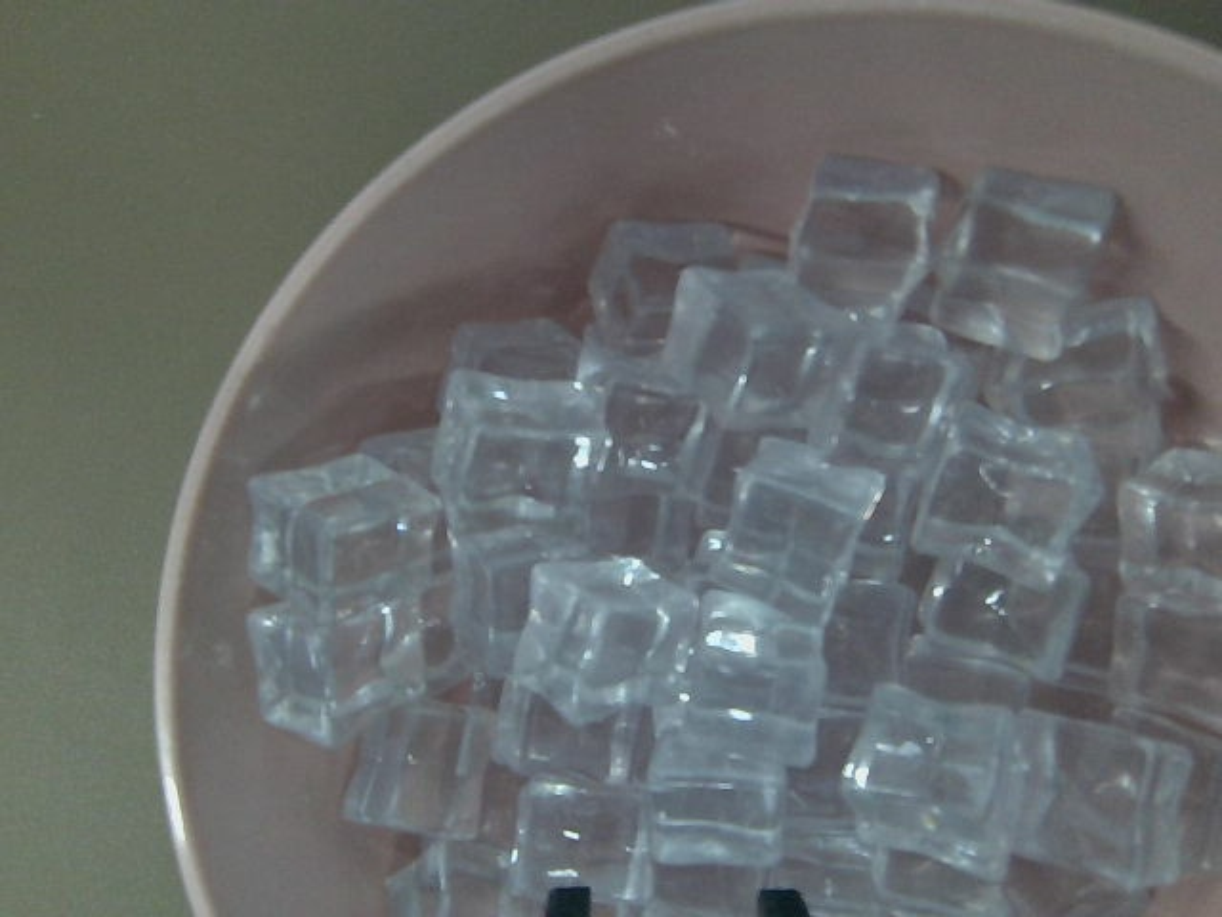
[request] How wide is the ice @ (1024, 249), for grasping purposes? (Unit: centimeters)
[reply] 2.4 cm
